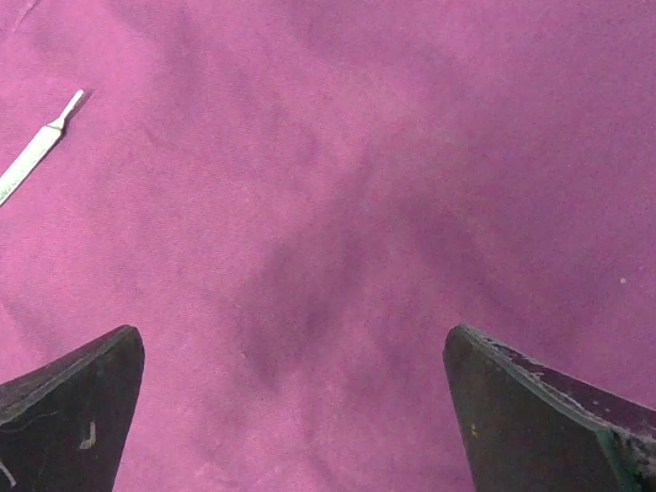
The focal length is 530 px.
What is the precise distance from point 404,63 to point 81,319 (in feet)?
0.591

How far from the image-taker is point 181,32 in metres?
0.239

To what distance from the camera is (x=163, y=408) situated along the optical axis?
226 mm

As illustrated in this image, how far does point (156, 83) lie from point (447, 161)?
13.2cm

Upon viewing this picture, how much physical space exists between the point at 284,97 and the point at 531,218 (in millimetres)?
114

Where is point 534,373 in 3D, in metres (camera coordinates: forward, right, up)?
(0.106, 0.040, -0.025)

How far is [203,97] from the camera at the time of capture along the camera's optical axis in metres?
0.236

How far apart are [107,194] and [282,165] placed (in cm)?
8.1

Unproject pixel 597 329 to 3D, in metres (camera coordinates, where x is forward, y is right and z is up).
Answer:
(0.212, 0.105, -0.033)

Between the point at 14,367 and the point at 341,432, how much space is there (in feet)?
0.502

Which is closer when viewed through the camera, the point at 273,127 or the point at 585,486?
the point at 585,486

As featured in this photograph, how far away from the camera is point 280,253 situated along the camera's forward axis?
227 millimetres

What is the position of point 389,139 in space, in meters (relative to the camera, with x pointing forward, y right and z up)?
(0.226, 0.025, 0.044)

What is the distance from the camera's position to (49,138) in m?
0.241

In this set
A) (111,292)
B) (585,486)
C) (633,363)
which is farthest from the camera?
(111,292)

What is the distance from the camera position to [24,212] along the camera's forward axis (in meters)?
0.240

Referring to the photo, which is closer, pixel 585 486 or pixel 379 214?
pixel 585 486

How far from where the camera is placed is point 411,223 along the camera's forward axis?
0.730 feet

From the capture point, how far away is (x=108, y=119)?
239mm

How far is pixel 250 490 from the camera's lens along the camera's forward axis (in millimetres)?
220

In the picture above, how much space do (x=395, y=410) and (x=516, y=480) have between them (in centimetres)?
11.7

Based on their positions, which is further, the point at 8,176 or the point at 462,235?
the point at 8,176

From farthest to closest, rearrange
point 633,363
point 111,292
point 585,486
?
point 111,292 → point 633,363 → point 585,486
